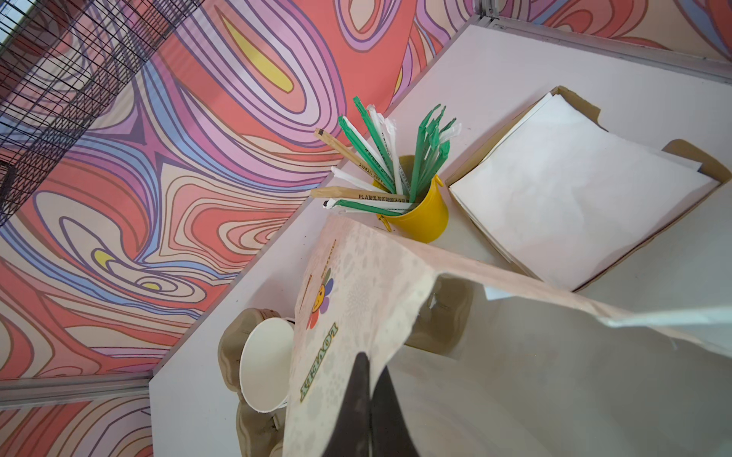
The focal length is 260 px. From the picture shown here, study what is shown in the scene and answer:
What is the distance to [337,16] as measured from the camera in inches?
18.16

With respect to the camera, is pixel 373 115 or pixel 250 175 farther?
pixel 250 175

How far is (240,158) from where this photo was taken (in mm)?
502

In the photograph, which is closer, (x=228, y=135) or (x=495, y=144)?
(x=495, y=144)

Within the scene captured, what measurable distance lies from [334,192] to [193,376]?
56.1 centimetres

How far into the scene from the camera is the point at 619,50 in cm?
43.1

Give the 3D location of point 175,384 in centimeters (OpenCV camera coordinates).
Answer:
(-44.5, 34.7, 59.3)

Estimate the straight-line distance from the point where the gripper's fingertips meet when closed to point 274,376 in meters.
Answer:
0.29

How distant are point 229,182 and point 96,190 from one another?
0.626 ft

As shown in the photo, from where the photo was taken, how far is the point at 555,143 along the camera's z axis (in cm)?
36.0

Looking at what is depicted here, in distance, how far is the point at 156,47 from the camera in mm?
353

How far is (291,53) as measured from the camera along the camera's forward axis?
1.489 ft

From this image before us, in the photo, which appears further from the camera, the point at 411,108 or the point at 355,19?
the point at 411,108

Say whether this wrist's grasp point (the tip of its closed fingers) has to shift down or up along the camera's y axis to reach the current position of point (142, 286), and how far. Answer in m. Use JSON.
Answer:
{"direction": "down", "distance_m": 0.069}

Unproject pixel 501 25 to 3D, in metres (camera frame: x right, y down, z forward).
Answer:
(0.296, -0.411, 0.563)

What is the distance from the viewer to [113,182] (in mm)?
414

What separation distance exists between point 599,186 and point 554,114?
116mm

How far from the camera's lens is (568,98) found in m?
0.36

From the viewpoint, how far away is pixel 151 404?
1.994 feet

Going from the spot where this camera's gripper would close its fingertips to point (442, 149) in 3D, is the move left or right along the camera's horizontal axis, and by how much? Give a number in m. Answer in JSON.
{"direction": "right", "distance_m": 0.082}

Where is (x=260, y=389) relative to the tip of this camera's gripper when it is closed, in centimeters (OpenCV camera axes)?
(-12.5, 13.0, 20.4)

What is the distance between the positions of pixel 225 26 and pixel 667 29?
68.4 cm

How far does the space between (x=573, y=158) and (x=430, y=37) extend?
420mm

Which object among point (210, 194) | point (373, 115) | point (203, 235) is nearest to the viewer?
point (373, 115)

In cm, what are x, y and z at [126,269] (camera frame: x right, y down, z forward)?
(-46.8, 8.1, 49.7)

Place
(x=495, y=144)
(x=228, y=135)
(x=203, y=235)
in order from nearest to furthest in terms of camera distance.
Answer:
(x=495, y=144) < (x=228, y=135) < (x=203, y=235)

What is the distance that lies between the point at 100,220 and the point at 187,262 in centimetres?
16.3
